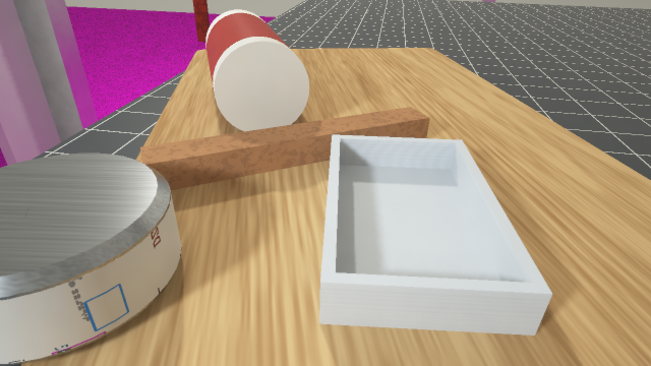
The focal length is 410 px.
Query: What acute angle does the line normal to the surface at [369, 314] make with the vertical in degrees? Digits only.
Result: 90
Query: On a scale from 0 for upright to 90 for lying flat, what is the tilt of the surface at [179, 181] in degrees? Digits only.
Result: 0
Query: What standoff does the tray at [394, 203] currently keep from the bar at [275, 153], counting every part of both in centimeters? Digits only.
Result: 0.6
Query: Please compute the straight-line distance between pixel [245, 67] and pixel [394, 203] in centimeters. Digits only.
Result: 12.9
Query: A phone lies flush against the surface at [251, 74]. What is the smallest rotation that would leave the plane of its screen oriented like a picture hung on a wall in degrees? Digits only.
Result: 0
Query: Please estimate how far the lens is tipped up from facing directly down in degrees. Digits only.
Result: 59
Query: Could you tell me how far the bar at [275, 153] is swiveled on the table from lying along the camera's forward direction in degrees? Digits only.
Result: 64
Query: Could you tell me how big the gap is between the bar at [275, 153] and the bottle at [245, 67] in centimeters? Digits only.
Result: 2.5
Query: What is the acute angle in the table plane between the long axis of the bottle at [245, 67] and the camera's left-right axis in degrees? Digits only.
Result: 74
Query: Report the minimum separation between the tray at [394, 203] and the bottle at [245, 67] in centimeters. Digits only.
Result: 5.4
